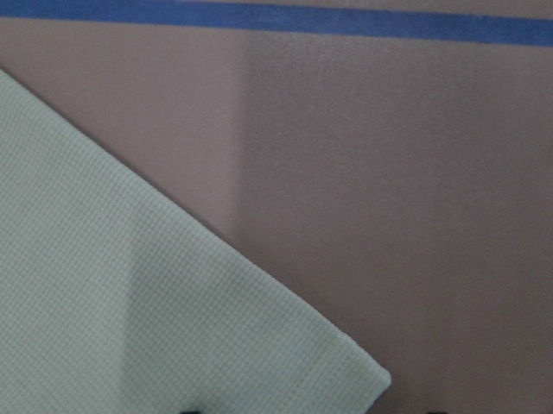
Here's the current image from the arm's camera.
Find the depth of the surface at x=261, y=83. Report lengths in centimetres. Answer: 15.4 cm
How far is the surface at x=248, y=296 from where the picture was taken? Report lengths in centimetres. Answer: 15.1 cm
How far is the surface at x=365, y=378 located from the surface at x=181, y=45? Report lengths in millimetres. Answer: 143 mm
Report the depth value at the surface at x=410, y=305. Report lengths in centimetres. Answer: 14.8 cm
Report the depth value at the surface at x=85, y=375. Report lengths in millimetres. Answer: 155 mm
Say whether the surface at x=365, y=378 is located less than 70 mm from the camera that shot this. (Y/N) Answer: N
